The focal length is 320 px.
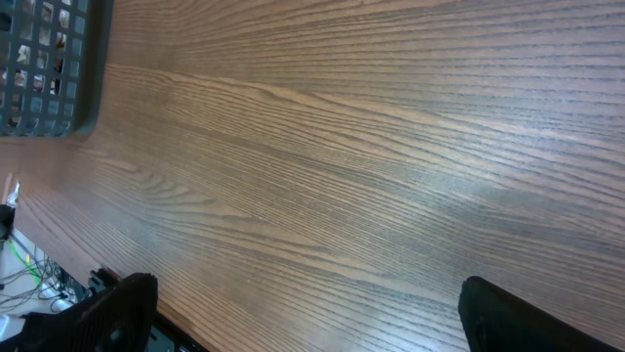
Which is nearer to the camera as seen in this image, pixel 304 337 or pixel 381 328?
pixel 381 328

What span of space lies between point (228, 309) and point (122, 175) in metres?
0.31

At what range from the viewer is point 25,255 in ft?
2.44

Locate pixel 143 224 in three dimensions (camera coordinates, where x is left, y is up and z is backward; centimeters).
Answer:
(27.5, -8.2, -51.9)

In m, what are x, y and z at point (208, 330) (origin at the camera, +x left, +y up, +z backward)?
(0.141, -0.217, -0.440)

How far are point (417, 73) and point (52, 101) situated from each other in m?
0.57

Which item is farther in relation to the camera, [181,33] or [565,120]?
[181,33]

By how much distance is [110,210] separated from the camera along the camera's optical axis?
56.8 centimetres

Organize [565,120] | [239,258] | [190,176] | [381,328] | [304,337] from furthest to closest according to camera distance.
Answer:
[190,176] → [239,258] → [304,337] → [381,328] → [565,120]

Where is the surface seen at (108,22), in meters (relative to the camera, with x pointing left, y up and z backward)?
(0.369, 0.281, -0.577)

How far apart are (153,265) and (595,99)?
57.5 centimetres

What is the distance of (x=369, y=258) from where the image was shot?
0.33 metres

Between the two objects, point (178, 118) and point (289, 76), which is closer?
point (289, 76)

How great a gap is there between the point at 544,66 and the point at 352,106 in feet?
0.56

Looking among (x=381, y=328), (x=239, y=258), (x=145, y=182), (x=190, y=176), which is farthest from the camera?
(x=145, y=182)

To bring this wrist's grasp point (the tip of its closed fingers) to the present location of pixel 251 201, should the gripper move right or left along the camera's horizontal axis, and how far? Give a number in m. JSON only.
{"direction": "left", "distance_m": 0.074}

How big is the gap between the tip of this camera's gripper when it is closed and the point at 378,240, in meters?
0.24

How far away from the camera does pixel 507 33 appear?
270 millimetres

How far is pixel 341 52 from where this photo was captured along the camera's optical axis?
0.35 metres

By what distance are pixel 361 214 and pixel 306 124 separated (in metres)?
0.12

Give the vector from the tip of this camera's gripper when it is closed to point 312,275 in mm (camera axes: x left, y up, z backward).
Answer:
(-3, -79, -265)

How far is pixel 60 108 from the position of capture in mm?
533

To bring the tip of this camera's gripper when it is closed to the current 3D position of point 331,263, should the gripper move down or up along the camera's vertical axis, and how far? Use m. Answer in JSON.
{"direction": "down", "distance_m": 0.063}

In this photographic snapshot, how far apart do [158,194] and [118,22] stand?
1.085 feet

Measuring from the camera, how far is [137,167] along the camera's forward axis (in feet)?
1.74

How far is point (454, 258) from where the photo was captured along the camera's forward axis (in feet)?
0.94

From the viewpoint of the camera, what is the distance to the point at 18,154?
2.546ft
